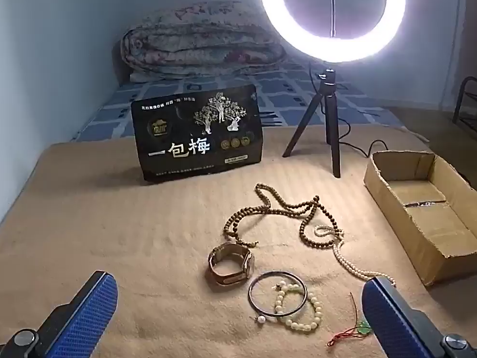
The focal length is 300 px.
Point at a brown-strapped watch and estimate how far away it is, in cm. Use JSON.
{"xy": [225, 249], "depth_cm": 39.7}
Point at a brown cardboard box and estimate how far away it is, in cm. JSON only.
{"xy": [447, 230], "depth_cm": 41.0}
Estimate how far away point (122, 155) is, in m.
0.631
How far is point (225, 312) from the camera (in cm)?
32.7
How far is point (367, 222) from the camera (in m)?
0.447
